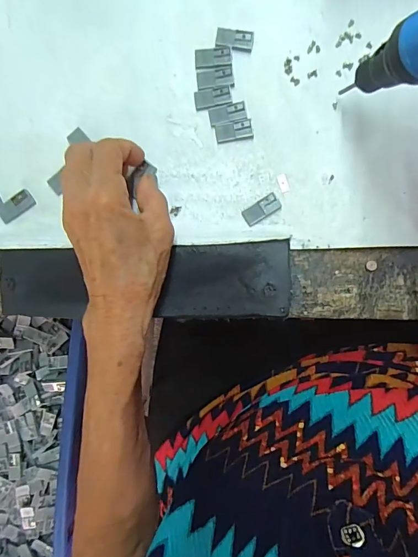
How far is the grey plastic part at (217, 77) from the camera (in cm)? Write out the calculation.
Edges: (196, 79), (233, 76)
True span ≈ 2.8 cm
Apparent span = √((233 - 196)² + (79 - 76)²) = 37 px
Focal length ≈ 370 px
Distance = focal length × true span / apparent span = 370 × 2.8 / 37 = 28.0 cm
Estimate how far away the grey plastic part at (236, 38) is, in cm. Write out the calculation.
Edges: (215, 37), (253, 42)
True span ≈ 2.8 cm
Apparent span = √((253 - 215)² + (42 - 37)²) = 38 px
Distance = focal length × true span / apparent span = 370 × 2.8 / 38 = 27.3 cm
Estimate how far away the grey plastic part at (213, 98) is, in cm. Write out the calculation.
Edges: (194, 101), (231, 95)
True span ≈ 2.8 cm
Apparent span = √((231 - 194)² + (101 - 95)²) = 37 px
Distance = focal length × true span / apparent span = 370 × 2.8 / 37 = 28.0 cm
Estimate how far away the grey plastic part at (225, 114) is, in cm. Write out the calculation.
Edges: (209, 118), (245, 109)
True span ≈ 2.8 cm
Apparent span = √((245 - 209)² + (118 - 109)²) = 37 px
Distance = focal length × true span / apparent span = 370 × 2.8 / 37 = 28.0 cm
